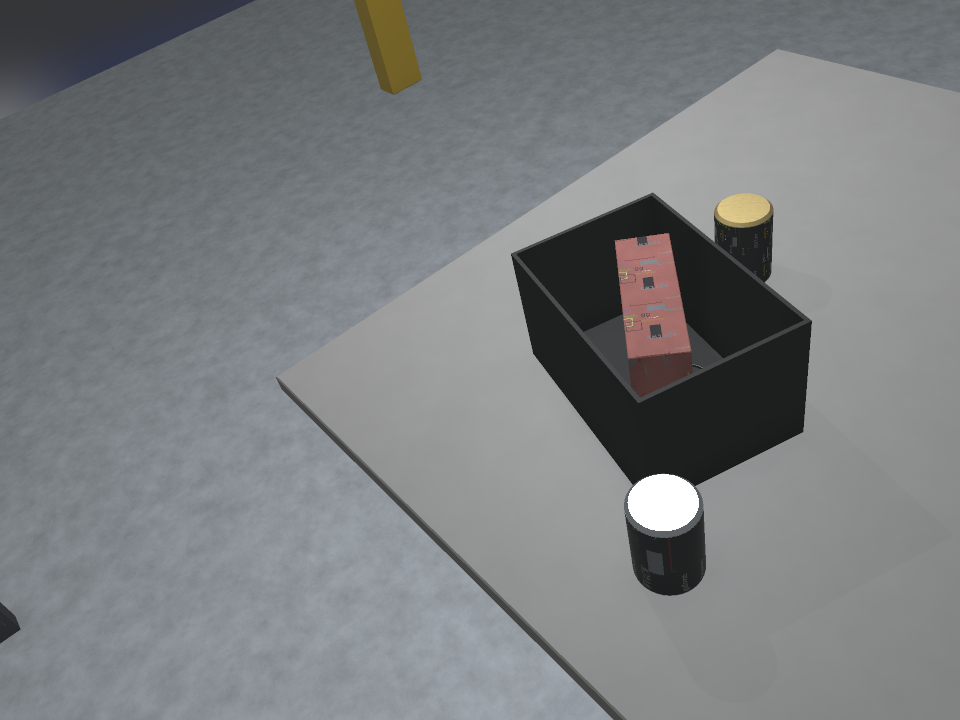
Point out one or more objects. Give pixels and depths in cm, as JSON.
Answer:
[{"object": "can", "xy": [746, 231], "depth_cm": 109.4}]

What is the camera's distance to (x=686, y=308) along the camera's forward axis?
1116mm

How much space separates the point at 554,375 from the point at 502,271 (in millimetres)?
266

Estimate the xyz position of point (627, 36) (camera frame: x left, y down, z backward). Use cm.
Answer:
(-63.8, -140.0, -369.9)

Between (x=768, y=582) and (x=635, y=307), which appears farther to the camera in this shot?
(x=635, y=307)

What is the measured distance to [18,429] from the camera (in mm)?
2602

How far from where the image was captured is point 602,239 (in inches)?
42.55

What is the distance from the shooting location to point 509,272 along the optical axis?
4.258 ft

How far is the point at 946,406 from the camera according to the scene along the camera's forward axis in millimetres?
957

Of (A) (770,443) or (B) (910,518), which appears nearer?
(B) (910,518)

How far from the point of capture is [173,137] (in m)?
3.91

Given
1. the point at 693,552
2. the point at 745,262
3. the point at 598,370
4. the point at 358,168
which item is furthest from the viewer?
the point at 358,168

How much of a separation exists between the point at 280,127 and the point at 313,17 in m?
1.25

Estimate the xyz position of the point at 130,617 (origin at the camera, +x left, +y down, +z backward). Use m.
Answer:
(0.821, 0.605, -2.007)

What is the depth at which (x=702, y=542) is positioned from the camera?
0.82 m

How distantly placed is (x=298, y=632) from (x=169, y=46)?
3.99 meters

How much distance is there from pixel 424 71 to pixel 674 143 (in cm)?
264.4

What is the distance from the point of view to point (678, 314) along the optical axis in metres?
0.91
